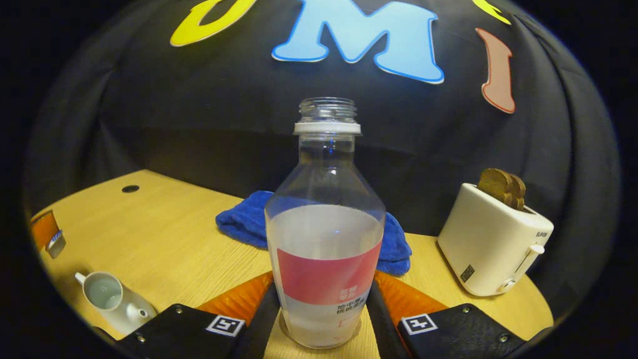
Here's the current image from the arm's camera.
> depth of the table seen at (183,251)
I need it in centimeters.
22.1
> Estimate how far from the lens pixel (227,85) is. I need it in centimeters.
35.2
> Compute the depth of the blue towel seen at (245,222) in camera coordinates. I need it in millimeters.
285
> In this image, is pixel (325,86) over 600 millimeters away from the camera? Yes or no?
No
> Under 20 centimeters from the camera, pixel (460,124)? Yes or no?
No
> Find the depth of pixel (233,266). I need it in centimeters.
22.4
